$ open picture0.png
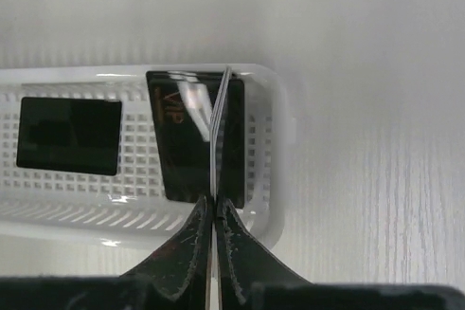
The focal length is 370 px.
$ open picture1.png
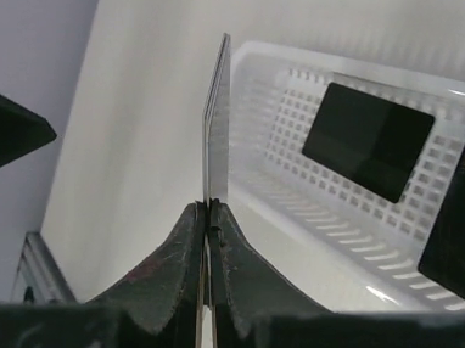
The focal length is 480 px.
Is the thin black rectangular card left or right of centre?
right
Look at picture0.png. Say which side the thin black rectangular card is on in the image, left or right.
left
